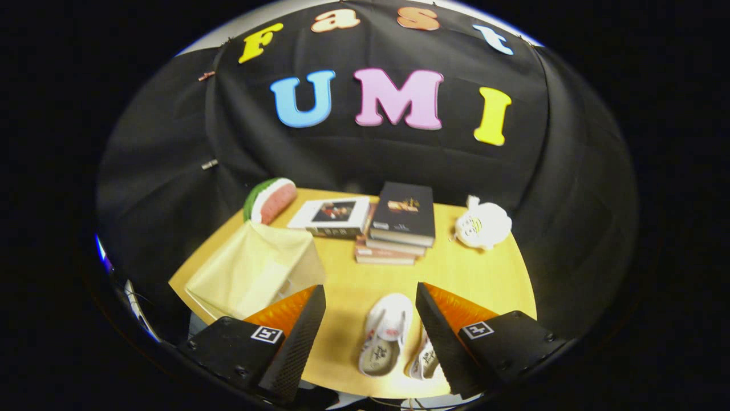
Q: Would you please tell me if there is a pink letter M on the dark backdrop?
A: Yes, there is a pink letter M on the dark backdrop.
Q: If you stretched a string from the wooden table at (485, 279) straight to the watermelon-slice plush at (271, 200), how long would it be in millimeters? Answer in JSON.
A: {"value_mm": 753}
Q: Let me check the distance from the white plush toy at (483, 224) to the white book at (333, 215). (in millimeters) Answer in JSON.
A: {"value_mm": 467}
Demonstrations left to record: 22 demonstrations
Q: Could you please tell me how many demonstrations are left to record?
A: There are 22 demonstrations left to record.
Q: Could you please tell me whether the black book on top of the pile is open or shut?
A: The black book is shut.
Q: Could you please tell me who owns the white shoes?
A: I'm sorry, but I can't tell from the photo who owns the shoes.
